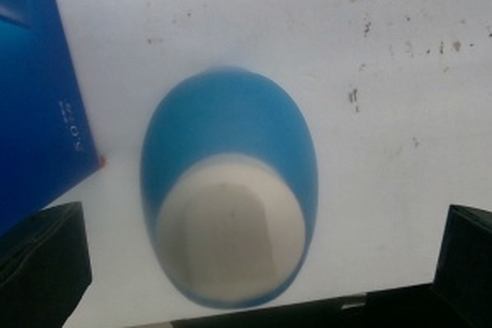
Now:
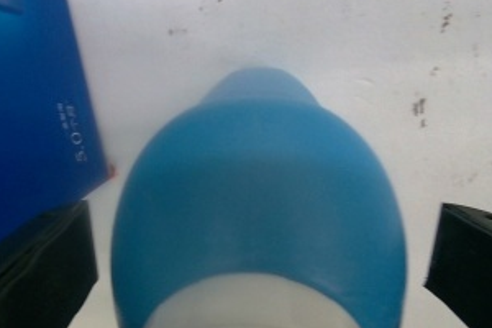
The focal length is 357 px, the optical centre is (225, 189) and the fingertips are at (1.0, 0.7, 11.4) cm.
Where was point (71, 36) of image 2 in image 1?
[64, 47]
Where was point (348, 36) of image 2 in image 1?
[293, 41]
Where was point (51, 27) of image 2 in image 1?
[49, 38]
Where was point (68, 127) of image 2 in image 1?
[67, 121]
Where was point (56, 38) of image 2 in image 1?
[54, 48]
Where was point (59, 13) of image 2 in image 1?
[55, 28]
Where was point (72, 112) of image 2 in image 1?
[70, 109]
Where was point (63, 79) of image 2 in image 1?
[61, 81]
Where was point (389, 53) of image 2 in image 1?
[326, 53]
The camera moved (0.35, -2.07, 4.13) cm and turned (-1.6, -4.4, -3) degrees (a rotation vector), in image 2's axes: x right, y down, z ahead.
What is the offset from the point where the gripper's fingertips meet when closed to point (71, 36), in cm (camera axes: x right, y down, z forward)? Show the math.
Match in image 1: (64, 47)
Lens distortion: small
With the camera's turn undone = (64, 47) rotated by (1.6, 4.4, 3) degrees = (102, 32)
Shift in x = 102 - 71 = 31 px
Pixels from centre = 102 - 225 = -123 px
Depth = (focal length * move right - pixels from centre * move ahead) / shift = (357 * 0.35 - (-123) * 4.13) / 31 = (124.95 - (-507.99)) / 31 = 632.94 / 31 = 20.4 cm
Right of the camera = (x - centre x) * depth / focal length = (71 - 225) * 20.4 / 357 = -8.8 cm
Down from the camera = (y - centre y) * depth / focal length = (36 - 189) * 20.4 / 357 = -8.7 cm
From the fingertips = (right, down, depth) - fingertips = (-8.8, -8.7, 20.4) - (1.0, 0.7, 11.4) = (-9.8, -9.4, 9.0) cm
Between the fingers? no
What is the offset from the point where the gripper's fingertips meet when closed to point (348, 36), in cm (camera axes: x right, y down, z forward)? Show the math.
Match in image 1: (293, 41)
Lens distortion: small
With the camera's turn undone = (293, 41) rotated by (1.6, 4.4, 3) degrees = (331, 31)
Shift in x = 331 - 348 = -17 px
Pixels from centre = 331 - 225 = 106 px
Depth = (focal length * move right - pixels from centre * move ahead) / shift = (357 * 0.35 - 106 * 4.13) / (-17) = (124.95 - 437.78) / (-17) = -312.83 / (-17) = 18.4 cm
Right of the camera = (x - centre x) * depth / focal length = (348 - 225) * 18.4 / 357 = 6.3 cm
Down from the camera = (y - centre y) * depth / focal length = (36 - 189) * 18.4 / 357 = -7.9 cm
From the fingertips = (right, down, depth) - fingertips = (6.3, -7.9, 18.4) - (1.0, 0.7, 11.4) = (5.3, -8.6, 7.0) cm
Between the fingers? no
